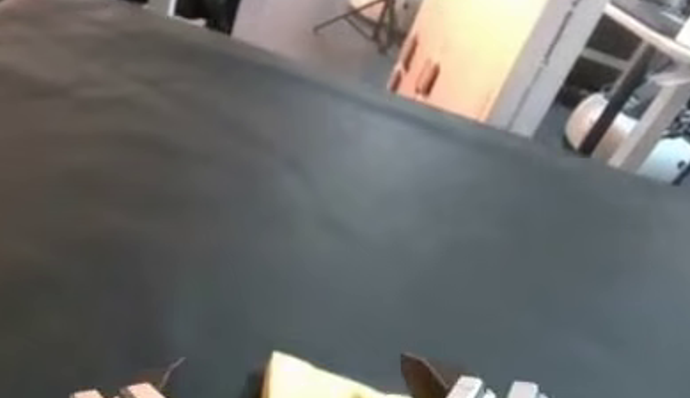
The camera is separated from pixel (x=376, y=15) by 373.3 cm.
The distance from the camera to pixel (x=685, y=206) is 57.1 cm.
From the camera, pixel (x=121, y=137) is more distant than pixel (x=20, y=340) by 13.5 cm.
